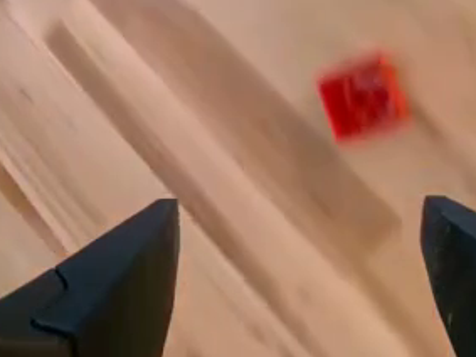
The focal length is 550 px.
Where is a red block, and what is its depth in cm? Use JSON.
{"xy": [365, 105], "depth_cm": 24.4}
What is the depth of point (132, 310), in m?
0.077
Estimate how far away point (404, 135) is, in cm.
25.6
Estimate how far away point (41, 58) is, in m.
0.352
